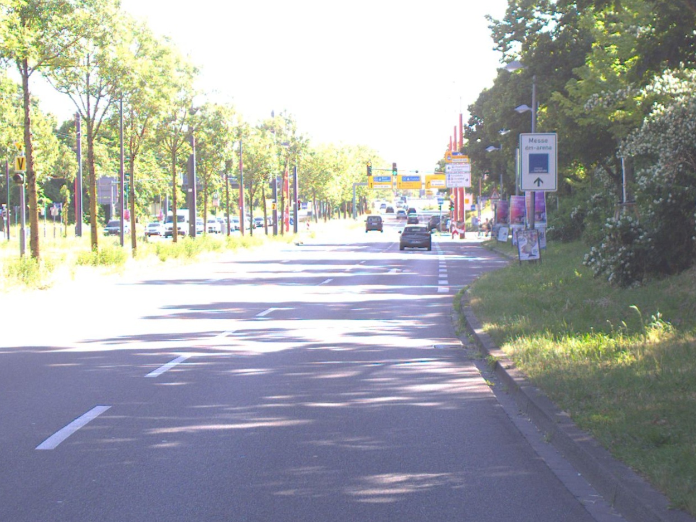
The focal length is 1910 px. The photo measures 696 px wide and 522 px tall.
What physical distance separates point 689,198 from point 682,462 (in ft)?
74.6

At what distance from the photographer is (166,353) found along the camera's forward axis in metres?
22.0

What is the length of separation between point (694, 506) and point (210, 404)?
7.52m

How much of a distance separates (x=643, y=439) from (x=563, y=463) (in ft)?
2.39

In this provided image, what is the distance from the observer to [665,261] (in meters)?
32.9

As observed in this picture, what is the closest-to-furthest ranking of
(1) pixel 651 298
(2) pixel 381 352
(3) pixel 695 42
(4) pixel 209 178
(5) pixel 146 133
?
(2) pixel 381 352, (3) pixel 695 42, (1) pixel 651 298, (5) pixel 146 133, (4) pixel 209 178

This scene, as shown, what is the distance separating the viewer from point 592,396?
14926mm

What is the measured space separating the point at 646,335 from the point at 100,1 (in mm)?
23010

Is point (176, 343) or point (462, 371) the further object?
point (176, 343)

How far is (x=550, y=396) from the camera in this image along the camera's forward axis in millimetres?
15426

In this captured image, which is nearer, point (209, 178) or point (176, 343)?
point (176, 343)

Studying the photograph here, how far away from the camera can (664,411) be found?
1367cm

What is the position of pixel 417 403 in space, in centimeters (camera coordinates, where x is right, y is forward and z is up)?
(59, 1621, -120)

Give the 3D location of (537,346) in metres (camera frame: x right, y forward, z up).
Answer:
(2.00, 20.26, -0.89)

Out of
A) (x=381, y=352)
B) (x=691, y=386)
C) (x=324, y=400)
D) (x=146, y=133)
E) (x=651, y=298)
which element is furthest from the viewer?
(x=146, y=133)

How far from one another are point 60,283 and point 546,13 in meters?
22.5

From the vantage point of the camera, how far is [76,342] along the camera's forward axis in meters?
23.8

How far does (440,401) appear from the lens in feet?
53.7

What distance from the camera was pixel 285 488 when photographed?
11150 mm

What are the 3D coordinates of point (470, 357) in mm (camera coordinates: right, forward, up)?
(1366, 21434, -1070)

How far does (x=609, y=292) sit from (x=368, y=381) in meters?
14.1

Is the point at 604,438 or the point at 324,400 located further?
the point at 324,400

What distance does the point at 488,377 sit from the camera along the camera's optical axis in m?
18.9
